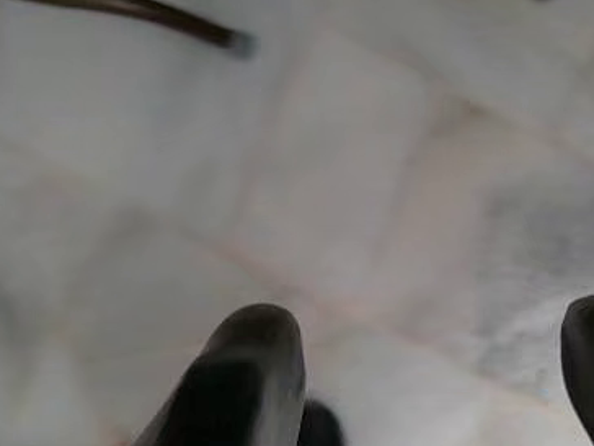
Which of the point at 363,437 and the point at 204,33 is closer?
the point at 363,437

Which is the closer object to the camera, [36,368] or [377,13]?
[36,368]

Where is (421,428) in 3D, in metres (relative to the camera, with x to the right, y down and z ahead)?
(0.120, 0.198, 0.611)

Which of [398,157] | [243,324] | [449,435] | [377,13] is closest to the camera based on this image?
[243,324]

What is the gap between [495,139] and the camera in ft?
2.209

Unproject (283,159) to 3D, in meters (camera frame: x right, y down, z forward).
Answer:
(-0.013, -0.064, 0.689)

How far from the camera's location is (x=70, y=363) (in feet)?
2.137

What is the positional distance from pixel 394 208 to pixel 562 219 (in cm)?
17.1

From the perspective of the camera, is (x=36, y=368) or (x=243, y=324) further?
(x=36, y=368)

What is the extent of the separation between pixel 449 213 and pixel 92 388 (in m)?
0.388

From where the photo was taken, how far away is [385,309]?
638 mm

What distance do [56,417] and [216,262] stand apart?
21.0 centimetres

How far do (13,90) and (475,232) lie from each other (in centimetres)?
57.5

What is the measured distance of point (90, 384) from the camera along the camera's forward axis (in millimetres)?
643

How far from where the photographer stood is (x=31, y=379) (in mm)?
651

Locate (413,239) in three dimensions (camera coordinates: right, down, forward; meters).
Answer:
(0.117, 0.017, 0.651)

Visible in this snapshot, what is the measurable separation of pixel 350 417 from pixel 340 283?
0.427 ft

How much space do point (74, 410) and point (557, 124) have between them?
0.562m

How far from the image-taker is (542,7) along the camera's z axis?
2.438 feet

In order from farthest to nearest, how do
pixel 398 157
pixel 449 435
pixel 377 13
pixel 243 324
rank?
pixel 377 13
pixel 398 157
pixel 449 435
pixel 243 324

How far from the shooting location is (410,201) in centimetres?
66.0

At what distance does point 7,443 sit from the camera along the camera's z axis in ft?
2.090

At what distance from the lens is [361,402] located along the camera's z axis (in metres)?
0.621
